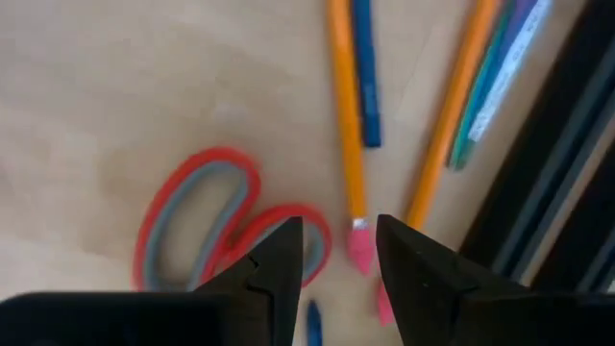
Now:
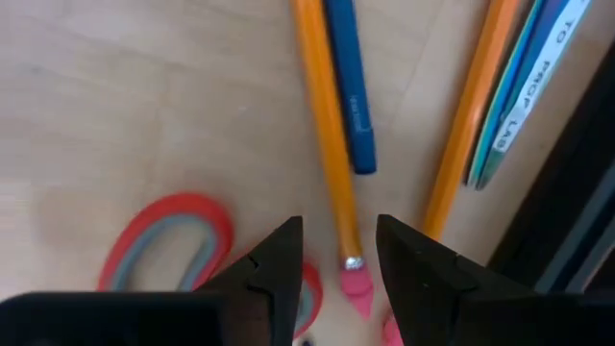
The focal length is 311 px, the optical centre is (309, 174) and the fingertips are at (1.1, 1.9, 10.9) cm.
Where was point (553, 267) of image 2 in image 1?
[516, 232]
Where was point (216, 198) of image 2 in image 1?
[250, 153]
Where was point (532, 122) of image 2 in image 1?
[497, 119]
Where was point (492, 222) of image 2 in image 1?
[468, 199]
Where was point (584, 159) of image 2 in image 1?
[536, 149]
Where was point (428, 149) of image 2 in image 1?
[420, 134]
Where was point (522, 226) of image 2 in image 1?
[491, 203]
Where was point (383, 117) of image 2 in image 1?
[389, 108]
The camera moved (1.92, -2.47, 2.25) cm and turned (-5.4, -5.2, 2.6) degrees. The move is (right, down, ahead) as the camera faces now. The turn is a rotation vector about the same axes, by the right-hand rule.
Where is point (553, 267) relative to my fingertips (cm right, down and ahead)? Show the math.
Same point in image 1: (516, 232)
Lens distortion: small
Corrected for the turn = (516, 232) rotated by (5.4, 5.2, -2.6) degrees = (559, 194)
Disparity in y = 194 - 267 = -73 px
Pixels from centre = 194 - 174 = 20 px
Depth = (focal length × move down - pixels from centre × move ahead) / disparity = (311 × (-2.47) - 20 × 2.25) / (-73) = (-768.17 - 45) / (-73) = -813.17 / (-73) = 11.1 cm
Right of the camera ≈ 8.9 cm
Down from the camera ≈ 3.4 cm
Offset = (right, down, depth) - fingertips = (8.9, 3.4, 11.1) - (1.1, 1.9, 10.9) = (7.8, 1.5, 0.2) cm
Between the fingers? no
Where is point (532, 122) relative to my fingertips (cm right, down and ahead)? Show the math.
Same point in image 1: (497, 119)
Lens distortion: small
Corrected for the turn = (497, 119) rotated by (5.4, 5.2, -2.6) degrees = (539, 74)
Disparity in y = 74 - 122 = -48 px
Pixels from centre = 74 - 174 = -100 px
Depth = (focal length × move down - pixels from centre × move ahead) / disparity = (311 × (-2.47) - (-100) × 2.25) / (-48) = (-768.17 - (-225)) / (-48) = -543.17 / (-48) = 11.3 cm
Right of the camera = (x - centre x) × depth / focal length = (532 - 309) × 11.3 / 311 = 8.1 cm
Down from the camera = (y - centre y) × depth / focal length = (122 - 174) × 11.3 / 311 = -1.9 cm
Offset = (right, down, depth) - fingertips = (8.1, -1.9, 11.3) - (1.1, 1.9, 10.9) = (7.0, -3.8, 0.4) cm
Between the fingers? no
